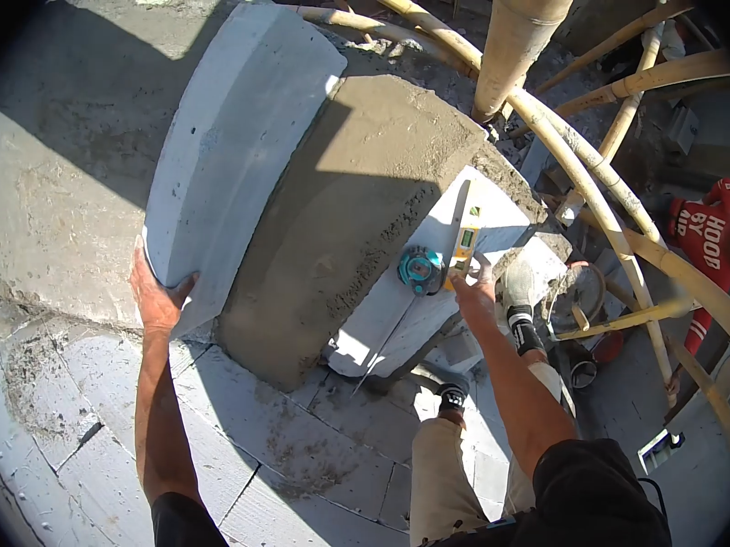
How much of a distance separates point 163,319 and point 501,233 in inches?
25.23

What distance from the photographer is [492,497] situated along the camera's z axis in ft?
2.059

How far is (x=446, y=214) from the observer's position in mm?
523

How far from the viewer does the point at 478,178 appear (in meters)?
0.483

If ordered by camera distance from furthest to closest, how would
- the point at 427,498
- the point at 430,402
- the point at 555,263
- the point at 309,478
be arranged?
the point at 430,402, the point at 555,263, the point at 309,478, the point at 427,498

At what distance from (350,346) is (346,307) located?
21.4 cm

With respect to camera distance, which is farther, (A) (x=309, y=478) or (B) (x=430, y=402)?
(B) (x=430, y=402)

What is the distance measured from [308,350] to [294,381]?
0.126m

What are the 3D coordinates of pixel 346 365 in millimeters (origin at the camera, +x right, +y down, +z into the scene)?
(-50, 240, 704)

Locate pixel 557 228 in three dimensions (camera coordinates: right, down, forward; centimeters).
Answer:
(75.7, -18.8, 90.7)

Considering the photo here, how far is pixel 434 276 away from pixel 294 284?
0.889ft

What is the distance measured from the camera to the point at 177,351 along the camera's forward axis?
22.77 inches

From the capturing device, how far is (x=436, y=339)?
28.41 inches

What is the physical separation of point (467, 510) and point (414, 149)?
0.687 meters

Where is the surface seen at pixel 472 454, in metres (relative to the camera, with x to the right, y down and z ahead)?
(0.380, 0.634, 0.780)

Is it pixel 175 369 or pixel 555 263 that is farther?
pixel 555 263

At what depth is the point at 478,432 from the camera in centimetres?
87.7

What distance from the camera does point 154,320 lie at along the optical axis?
1.114 ft

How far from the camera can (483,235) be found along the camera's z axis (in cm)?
51.1

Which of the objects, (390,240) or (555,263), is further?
(555,263)

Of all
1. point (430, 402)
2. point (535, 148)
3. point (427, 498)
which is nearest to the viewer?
point (427, 498)

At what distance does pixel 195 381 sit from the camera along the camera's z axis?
1.813 feet

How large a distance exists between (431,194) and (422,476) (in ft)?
1.840
